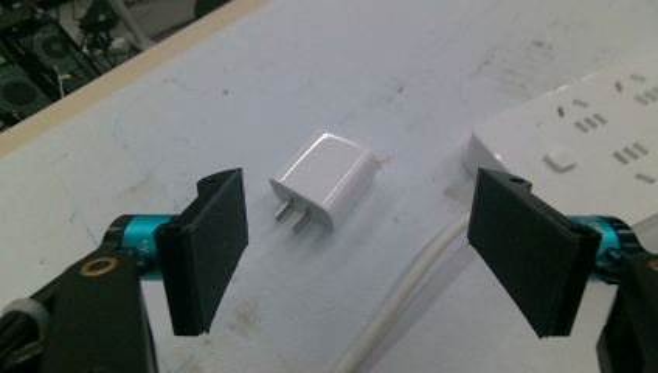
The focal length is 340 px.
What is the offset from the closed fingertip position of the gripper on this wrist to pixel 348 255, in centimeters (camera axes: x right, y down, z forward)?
(0.1, 3.3, 8.3)

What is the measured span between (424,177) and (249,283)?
0.417 feet

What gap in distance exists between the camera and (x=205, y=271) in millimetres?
79

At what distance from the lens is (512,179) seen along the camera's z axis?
97mm

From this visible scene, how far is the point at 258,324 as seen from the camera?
182mm

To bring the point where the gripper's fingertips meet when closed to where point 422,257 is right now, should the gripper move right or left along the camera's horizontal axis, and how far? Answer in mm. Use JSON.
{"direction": "right", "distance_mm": 39}

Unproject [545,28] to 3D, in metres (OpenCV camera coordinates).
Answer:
(0.184, -0.135, 0.285)

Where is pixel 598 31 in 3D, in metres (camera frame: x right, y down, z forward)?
(0.220, -0.126, 0.274)

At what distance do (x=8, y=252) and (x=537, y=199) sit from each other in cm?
31.5

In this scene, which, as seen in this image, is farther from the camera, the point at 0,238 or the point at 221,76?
the point at 221,76

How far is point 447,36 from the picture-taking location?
0.975 ft

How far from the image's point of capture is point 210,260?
0.082 m

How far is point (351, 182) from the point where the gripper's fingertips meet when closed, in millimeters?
82

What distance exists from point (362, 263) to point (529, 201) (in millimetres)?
122

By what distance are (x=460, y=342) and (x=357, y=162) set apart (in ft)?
0.353

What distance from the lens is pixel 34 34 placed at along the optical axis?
3.889 feet

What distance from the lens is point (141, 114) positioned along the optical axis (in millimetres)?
296

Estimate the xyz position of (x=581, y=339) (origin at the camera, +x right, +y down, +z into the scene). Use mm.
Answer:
(119, 72, 158)

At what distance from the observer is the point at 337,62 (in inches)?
11.71

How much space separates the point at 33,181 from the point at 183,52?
0.580 ft

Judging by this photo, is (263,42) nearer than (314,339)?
No

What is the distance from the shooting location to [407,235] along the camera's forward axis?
7.82 inches

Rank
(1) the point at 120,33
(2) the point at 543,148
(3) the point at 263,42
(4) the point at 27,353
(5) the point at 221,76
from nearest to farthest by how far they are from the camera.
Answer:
1. (4) the point at 27,353
2. (2) the point at 543,148
3. (5) the point at 221,76
4. (3) the point at 263,42
5. (1) the point at 120,33

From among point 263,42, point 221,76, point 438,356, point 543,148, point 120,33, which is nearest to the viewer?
point 438,356

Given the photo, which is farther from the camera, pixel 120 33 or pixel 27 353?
pixel 120 33

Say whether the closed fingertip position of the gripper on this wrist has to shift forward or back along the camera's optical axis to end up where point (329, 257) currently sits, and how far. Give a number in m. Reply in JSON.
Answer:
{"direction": "forward", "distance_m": 0.085}

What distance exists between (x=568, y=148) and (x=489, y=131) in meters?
0.041
